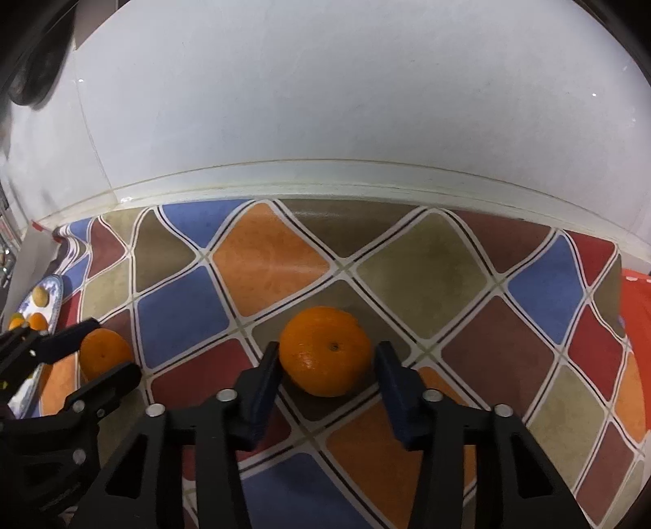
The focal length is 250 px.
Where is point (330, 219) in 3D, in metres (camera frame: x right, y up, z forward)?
(0.001, 0.037, 0.152)

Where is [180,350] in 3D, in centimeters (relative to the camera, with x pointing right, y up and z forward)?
(-9.4, -4.5, 13.5)

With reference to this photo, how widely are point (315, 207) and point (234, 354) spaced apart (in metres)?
0.101

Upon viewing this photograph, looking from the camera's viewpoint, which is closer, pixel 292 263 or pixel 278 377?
pixel 278 377

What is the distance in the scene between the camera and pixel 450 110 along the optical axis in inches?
4.57

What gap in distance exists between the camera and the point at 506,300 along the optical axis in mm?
143

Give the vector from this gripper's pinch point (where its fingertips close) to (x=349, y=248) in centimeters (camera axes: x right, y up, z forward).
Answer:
(1.2, 5.6, 2.9)

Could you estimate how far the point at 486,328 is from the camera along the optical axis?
13.4 cm

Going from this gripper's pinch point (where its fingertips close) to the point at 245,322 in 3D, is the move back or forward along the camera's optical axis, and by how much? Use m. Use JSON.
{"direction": "forward", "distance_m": 0.019}

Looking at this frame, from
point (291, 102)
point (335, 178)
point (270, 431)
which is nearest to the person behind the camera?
point (270, 431)

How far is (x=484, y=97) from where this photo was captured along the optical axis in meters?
0.102

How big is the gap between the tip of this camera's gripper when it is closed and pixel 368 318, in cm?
3.1

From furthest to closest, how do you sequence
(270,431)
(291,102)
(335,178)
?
(335,178) → (291,102) → (270,431)

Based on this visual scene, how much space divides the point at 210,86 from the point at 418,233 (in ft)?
0.562

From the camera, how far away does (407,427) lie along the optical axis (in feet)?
0.218

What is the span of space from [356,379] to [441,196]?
0.406 ft

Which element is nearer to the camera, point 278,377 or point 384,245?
point 278,377

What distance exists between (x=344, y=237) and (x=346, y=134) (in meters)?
0.069

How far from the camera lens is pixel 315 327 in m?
0.105

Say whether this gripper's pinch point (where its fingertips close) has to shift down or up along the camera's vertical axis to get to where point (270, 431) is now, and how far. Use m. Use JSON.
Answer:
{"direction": "down", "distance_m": 0.038}

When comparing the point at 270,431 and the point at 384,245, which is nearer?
the point at 270,431

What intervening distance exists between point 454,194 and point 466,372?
0.114 meters

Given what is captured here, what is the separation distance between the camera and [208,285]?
0.554ft

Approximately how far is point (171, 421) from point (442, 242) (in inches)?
6.41

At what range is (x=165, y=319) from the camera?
0.150 meters

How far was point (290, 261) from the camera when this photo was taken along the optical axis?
0.549 feet

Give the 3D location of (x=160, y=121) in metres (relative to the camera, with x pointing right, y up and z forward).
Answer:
(-0.133, 0.125, 0.136)
